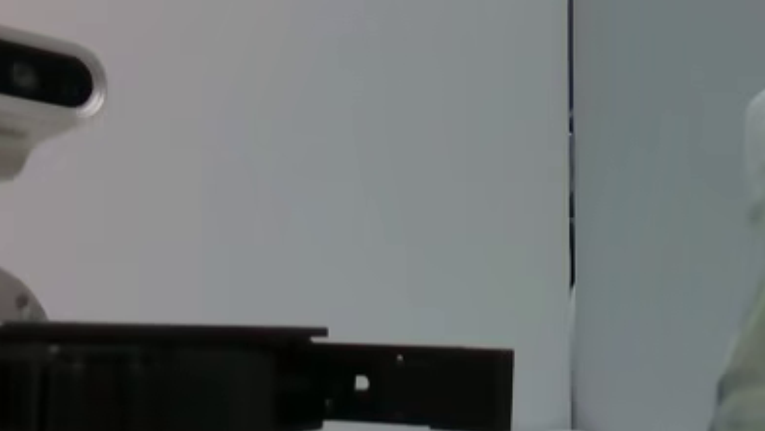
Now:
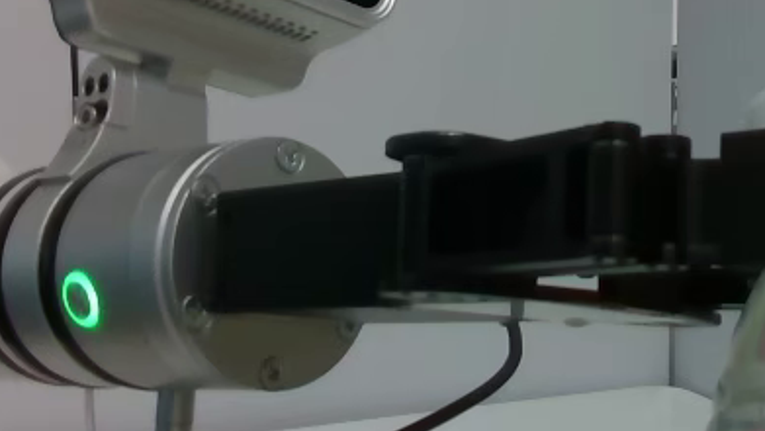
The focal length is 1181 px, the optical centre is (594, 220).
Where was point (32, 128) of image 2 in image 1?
out of view
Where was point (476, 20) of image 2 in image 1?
[377, 77]
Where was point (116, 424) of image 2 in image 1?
out of view
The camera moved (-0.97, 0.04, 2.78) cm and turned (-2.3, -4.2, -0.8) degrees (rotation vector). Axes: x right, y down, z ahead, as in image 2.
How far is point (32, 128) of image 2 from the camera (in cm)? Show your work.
In image 1: out of view, so can't triangulate
Depth by eye ≈ 69.6 cm
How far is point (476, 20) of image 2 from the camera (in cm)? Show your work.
In image 1: (377, 77)
Lens distortion: small
Without the rotation = (377, 77) rotated by (2.3, 4.2, 0.8) degrees = (467, 28)
Shift in x = 467 - 476 = -9 px, too small to triangulate
Depth by eye ≈ 79.5 cm
